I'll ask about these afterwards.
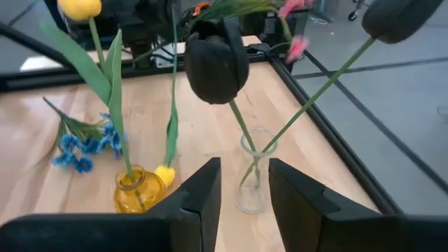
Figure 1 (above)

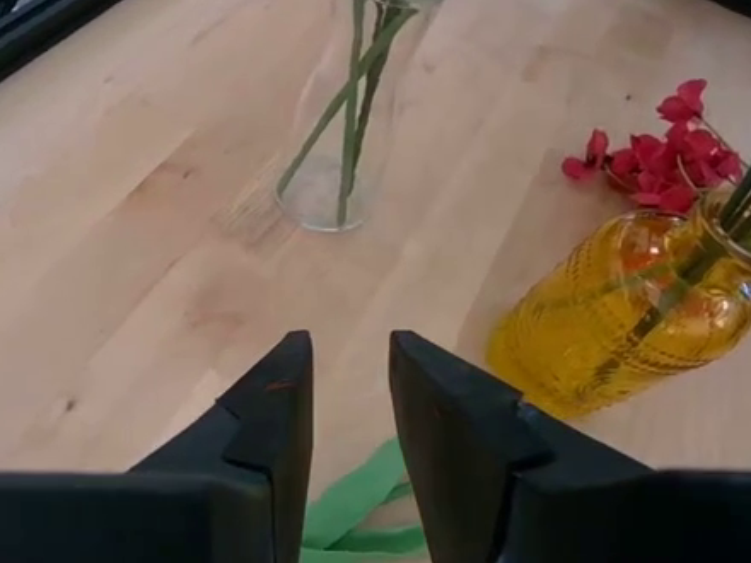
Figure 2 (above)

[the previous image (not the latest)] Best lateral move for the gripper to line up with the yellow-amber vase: left.
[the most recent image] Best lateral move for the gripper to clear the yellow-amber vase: left.
